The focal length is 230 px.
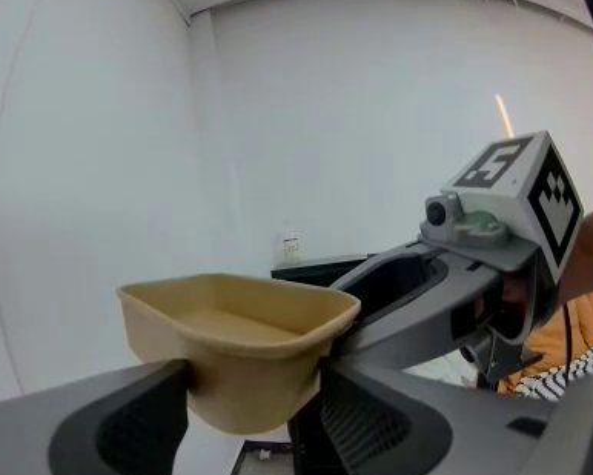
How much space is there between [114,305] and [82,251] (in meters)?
0.16

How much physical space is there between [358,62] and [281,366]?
154.5 cm

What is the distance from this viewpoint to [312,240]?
3.763 feet

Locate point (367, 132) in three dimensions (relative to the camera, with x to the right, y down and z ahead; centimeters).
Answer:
(37.6, -53.1, 114.8)

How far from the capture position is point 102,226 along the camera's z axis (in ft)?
1.45

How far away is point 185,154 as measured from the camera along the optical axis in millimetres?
955

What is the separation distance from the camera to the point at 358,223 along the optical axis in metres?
1.14

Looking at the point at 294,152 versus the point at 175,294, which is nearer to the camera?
the point at 175,294

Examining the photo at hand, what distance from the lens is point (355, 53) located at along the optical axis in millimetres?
1160

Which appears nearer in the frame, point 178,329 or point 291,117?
point 178,329

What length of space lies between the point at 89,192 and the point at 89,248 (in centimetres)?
13.8

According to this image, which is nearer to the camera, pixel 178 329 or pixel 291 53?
pixel 178 329

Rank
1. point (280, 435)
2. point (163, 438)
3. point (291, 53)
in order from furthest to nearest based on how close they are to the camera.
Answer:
point (291, 53)
point (280, 435)
point (163, 438)

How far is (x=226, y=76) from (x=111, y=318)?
1.39 metres

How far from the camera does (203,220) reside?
1044 mm

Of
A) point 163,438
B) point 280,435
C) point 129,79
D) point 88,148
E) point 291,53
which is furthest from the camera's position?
point 291,53

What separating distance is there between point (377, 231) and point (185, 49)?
1499 millimetres

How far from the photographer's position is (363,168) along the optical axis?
3.762 ft

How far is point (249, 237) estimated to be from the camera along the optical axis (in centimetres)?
115.7

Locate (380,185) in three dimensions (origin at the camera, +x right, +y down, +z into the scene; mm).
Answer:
(417, -257, 1142)

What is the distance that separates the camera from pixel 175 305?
0.14m

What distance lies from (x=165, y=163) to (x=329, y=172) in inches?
29.93

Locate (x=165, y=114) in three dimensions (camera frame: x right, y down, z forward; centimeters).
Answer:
(-52.9, -52.9, 81.0)
